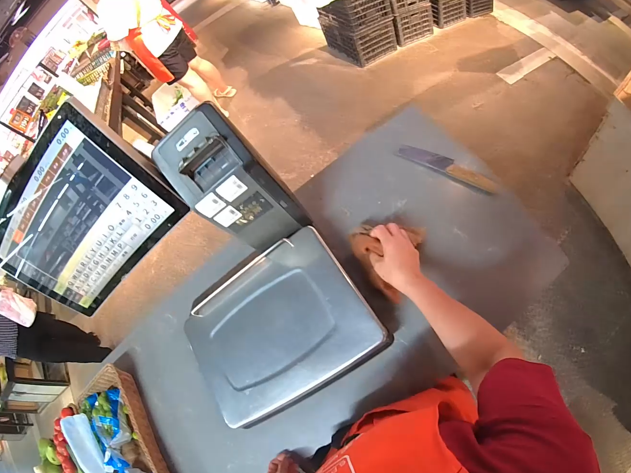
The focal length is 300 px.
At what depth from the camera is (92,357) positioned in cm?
113.8

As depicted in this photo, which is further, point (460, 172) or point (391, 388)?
point (460, 172)

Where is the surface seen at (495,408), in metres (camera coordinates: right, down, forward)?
(0.177, 0.164, 0.210)

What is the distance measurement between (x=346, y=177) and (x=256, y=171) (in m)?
0.33

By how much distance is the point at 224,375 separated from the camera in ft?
1.65

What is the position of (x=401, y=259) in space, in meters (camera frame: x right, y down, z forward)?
(0.142, 0.037, 0.474)

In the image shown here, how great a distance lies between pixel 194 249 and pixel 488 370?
168.2cm

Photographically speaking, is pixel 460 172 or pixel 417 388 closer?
pixel 417 388

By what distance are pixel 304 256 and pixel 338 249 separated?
96 millimetres

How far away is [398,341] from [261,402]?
28.1 cm

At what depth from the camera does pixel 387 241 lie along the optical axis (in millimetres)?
499

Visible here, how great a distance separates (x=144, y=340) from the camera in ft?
2.40

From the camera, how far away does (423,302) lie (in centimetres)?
41.6

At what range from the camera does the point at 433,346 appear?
50.4cm

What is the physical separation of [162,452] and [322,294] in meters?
0.67

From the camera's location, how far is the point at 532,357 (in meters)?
0.91

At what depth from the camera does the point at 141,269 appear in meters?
1.74

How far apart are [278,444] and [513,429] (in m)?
0.54

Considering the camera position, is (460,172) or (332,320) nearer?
(332,320)

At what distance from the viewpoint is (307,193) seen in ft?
2.31

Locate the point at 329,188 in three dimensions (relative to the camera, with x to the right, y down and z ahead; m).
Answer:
(0.033, -0.114, 0.696)
